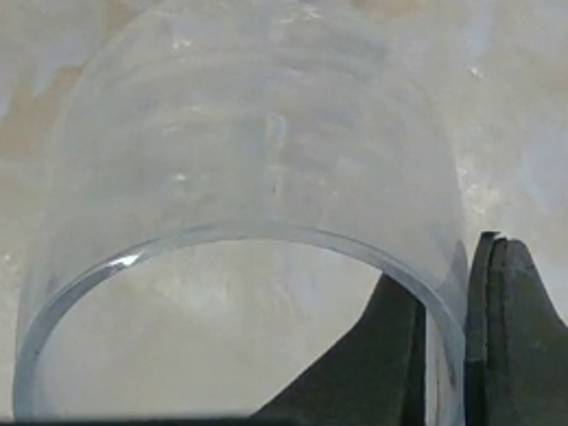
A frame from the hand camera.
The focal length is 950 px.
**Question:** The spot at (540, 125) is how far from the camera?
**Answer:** 12.1 inches, roughly.

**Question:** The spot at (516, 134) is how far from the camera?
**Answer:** 12.2 inches, roughly.

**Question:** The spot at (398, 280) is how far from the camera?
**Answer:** 4.8 inches, roughly.

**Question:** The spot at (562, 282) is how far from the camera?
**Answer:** 12.8 inches, roughly.

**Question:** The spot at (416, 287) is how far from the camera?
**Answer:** 4.7 inches, roughly.

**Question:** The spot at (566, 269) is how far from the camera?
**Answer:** 12.8 inches, roughly.

